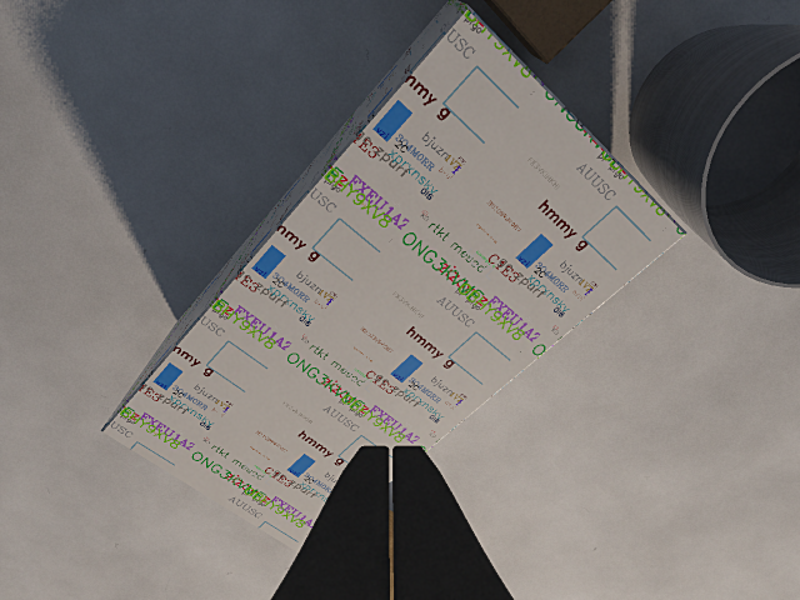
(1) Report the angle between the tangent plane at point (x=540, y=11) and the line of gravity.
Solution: 90°
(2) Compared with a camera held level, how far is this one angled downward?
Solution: 63°
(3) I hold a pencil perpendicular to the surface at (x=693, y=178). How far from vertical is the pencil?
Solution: 90°
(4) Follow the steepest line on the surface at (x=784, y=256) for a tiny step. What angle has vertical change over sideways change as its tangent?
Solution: 89°
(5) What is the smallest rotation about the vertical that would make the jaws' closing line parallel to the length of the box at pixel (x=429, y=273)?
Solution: 48°
